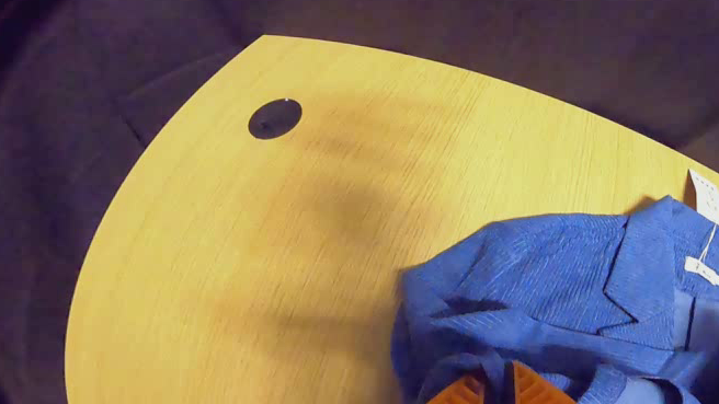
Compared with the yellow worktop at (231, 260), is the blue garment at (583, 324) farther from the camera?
no

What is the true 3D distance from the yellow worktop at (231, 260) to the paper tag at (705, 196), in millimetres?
471 mm

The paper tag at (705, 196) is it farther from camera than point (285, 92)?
no

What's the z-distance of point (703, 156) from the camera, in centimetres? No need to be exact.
25 cm

